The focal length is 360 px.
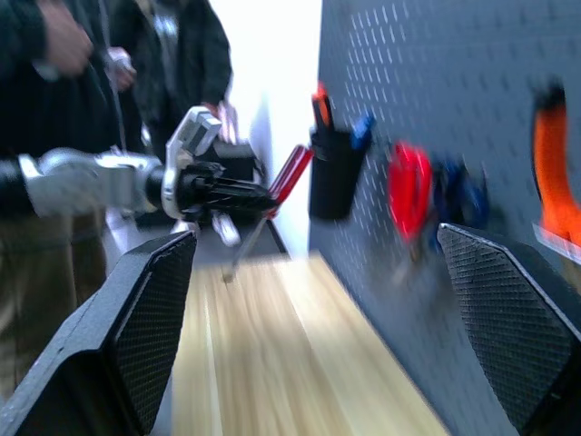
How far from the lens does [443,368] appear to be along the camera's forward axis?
0.41m

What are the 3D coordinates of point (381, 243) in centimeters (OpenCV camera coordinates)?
(13.6, 3.8, 50.8)

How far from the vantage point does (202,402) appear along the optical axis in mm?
410

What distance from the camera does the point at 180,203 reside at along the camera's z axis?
395 mm

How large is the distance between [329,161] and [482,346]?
1.124 ft

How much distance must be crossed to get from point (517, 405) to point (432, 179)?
0.914 feet

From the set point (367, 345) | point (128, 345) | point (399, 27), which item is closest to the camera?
point (128, 345)

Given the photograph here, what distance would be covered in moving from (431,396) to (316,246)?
41.6cm

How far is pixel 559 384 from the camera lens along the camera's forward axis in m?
0.06

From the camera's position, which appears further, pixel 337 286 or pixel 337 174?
pixel 337 286

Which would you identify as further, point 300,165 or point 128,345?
point 300,165

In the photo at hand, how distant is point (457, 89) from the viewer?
1.078 ft

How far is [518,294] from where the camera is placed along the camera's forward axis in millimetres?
70

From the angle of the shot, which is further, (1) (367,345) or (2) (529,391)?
(1) (367,345)

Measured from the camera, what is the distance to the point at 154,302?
73 mm

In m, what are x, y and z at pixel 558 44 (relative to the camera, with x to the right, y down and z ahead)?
(0.183, -0.116, 0.238)

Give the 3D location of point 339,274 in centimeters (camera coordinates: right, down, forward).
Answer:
(10.3, 11.0, 68.6)

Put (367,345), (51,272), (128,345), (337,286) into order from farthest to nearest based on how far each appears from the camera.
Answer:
(51,272) → (337,286) → (367,345) → (128,345)

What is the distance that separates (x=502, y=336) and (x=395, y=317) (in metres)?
0.45

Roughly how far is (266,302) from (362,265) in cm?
16.8

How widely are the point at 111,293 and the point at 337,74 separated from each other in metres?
0.57

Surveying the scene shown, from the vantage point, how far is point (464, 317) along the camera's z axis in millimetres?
94

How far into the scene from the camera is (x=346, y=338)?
519 millimetres
